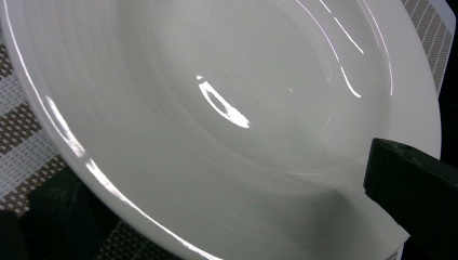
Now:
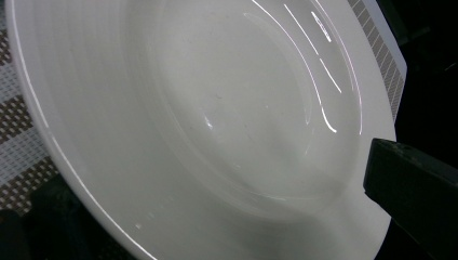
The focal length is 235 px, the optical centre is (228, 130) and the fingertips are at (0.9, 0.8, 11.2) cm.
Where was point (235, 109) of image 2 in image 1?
[244, 85]
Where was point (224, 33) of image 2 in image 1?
[226, 9]
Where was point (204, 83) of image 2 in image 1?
[209, 63]
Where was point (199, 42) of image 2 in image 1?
[200, 23]
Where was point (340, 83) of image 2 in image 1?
[362, 43]
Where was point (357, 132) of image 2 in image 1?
[386, 95]
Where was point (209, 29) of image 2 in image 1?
[209, 8]
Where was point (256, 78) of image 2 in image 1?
[265, 51]
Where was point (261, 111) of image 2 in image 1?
[274, 84]
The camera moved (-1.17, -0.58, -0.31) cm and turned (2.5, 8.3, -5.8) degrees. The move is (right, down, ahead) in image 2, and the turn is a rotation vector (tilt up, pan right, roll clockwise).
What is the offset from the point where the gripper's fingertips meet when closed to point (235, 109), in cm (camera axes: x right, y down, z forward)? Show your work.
Same point in image 1: (244, 85)
Lens distortion: small
With the camera's turn undone = (244, 85) rotated by (-2.5, -8.3, 5.8) degrees = (214, 96)
Shift in x = 214 - 235 = -21 px
Pixels from centre = 214 - 228 = -14 px
Depth = (focal length * move right - pixels from centre * move ahead) / shift = (235 * (-1.17) - (-14) * (-0.31)) / (-21) = (-274.95 - 4.34) / (-21) = -279.29 / (-21) = 13.3 cm
Right of the camera = (x - centre x) * depth / focal length = (235 - 228) * 13.3 / 235 = 0.4 cm
Down from the camera = (y - centre y) * depth / focal length = (109 - 130) * 13.3 / 235 = -1.2 cm
From the fingertips = (right, down, depth) - fingertips = (0.4, -1.2, 13.3) - (0.9, 0.8, 11.2) = (-0.5, -2.0, 2.1) cm
Between the fingers? no
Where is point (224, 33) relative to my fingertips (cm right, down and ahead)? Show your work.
Same point in image 1: (226, 9)
Lens distortion: small
With the camera's turn undone = (226, 9) rotated by (-2.5, -8.3, 5.8) degrees = (204, 19)
Shift in x = 204 - 224 = -20 px
Pixels from centre = 204 - 228 = -24 px
Depth = (focal length * move right - pixels from centre * move ahead) / shift = (235 * (-1.17) - (-24) * (-0.31)) / (-20) = (-274.95 - 7.44) / (-20) = -282.39 / (-20) = 14.1 cm
Right of the camera = (x - centre x) * depth / focal length = (224 - 228) * 14.1 / 235 = -0.2 cm
Down from the camera = (y - centre y) * depth / focal length = (33 - 130) * 14.1 / 235 = -5.8 cm
From the fingertips = (right, down, depth) - fingertips = (-0.2, -5.8, 14.1) - (0.9, 0.8, 11.2) = (-1.1, -6.6, 2.9) cm
Between the fingers? no
